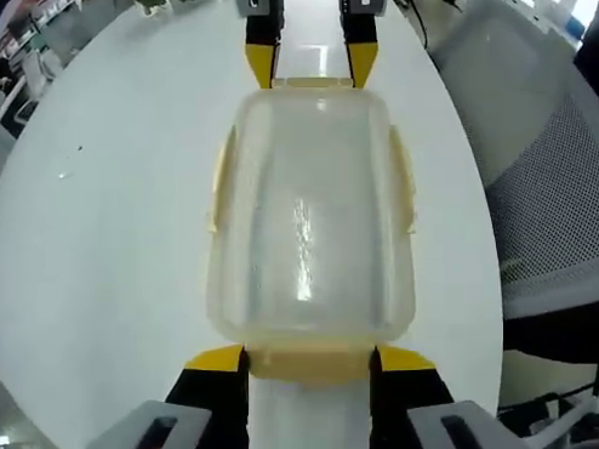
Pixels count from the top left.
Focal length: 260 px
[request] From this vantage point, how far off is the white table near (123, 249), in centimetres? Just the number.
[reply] 24.1
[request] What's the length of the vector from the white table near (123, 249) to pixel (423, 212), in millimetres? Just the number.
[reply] 323
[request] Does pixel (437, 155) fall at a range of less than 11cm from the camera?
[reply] no
